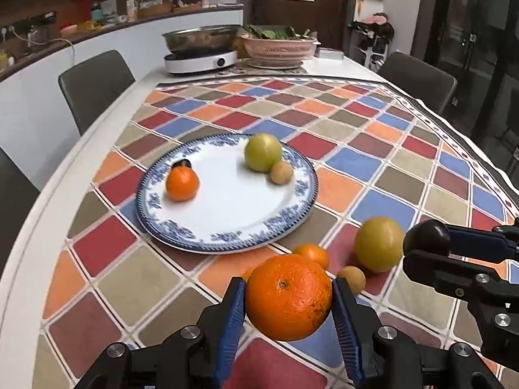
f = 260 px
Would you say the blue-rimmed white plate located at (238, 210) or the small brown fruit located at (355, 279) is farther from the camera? the blue-rimmed white plate
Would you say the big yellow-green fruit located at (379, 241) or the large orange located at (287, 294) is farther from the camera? the big yellow-green fruit
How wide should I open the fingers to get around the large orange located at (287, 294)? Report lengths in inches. 1.5in
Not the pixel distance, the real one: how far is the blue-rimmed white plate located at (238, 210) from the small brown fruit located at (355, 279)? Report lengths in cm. 14.5cm
